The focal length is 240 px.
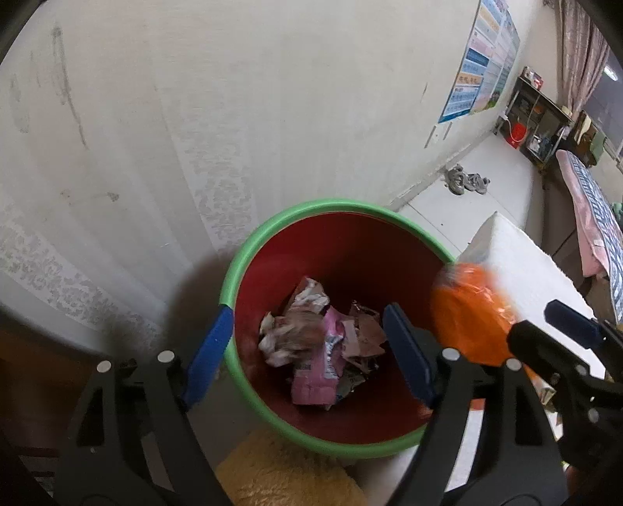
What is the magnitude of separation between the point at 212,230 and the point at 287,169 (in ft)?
0.461

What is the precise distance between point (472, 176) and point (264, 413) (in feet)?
4.426

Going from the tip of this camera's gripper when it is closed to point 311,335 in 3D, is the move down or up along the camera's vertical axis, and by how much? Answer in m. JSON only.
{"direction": "down", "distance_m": 0.077}

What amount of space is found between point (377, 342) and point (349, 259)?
4.98 inches

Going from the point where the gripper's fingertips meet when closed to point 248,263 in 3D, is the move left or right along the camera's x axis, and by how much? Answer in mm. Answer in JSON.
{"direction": "left", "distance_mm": 53}

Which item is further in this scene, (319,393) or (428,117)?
(428,117)

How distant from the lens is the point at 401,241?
0.259m

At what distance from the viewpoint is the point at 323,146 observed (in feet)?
1.165

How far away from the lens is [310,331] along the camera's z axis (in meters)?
0.282

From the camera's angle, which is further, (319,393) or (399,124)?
(399,124)

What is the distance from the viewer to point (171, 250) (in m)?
0.287

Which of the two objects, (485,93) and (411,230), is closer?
(411,230)

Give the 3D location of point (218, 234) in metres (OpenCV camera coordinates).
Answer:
(-0.135, -0.016, 0.335)

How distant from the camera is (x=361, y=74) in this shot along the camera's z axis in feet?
0.917

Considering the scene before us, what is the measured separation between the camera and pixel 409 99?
406 millimetres

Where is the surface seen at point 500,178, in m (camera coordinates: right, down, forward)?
(1.288, -0.455, 1.193)

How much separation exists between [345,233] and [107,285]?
12.63 inches

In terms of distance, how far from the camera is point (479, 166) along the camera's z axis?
1.218 m

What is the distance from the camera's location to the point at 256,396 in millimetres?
145

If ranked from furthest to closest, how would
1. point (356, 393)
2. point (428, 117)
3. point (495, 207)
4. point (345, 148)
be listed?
point (495, 207)
point (428, 117)
point (345, 148)
point (356, 393)

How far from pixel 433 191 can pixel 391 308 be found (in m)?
1.085

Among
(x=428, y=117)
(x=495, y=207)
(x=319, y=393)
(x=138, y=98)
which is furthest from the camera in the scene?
(x=495, y=207)

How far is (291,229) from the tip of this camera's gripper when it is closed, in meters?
0.117

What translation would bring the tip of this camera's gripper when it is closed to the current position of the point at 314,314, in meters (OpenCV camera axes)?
(0.006, 0.055, 0.171)

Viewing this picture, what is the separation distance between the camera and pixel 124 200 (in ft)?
0.619

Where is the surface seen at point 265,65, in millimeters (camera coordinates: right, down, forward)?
(-45, -184, 192)

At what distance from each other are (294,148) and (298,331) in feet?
0.804
